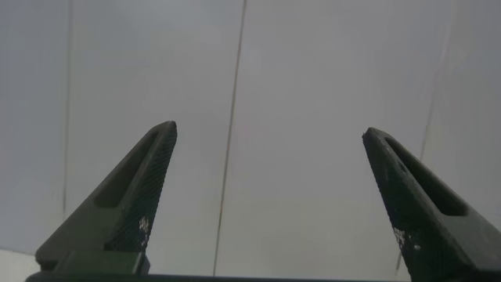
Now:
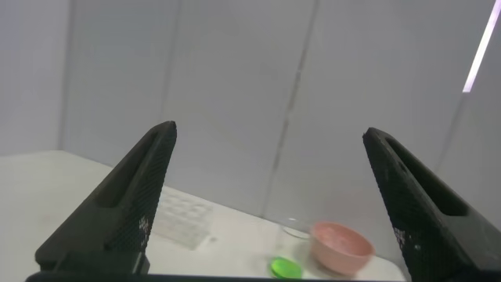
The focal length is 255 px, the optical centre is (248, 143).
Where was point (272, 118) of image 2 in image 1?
[207, 170]
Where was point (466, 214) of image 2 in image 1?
on the gripper
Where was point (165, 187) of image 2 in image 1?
hidden
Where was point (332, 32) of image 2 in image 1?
[268, 59]
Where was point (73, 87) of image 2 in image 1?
out of view
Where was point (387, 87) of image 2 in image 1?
[342, 122]
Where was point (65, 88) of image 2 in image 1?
out of view
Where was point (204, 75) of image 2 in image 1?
[115, 122]
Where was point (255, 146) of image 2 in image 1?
[191, 206]
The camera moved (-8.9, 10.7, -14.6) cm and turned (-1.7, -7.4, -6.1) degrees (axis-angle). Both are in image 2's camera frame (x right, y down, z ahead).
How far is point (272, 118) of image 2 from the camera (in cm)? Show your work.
Same point in image 1: (207, 170)
Lens distortion: small
Corrected for the turn = (207, 170) rotated by (1.7, 7.4, 6.1) degrees = (238, 159)
Shift in y = 159 − 118 = 41 px
Pixels from centre = 159 − 143 = 16 px
Depth = (focal length × move down − pixels from centre × move ahead) / shift = (255 × 10.7 − 16 × (-14.6)) / 41 = (2728.5 − (-233.6)) / 41 = 2962.1 / 41 = 72.2 cm
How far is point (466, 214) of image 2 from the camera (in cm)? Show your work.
Same point in image 1: it moves with the camera, so can't triangulate
Estimated depth ≈ 7.8 cm
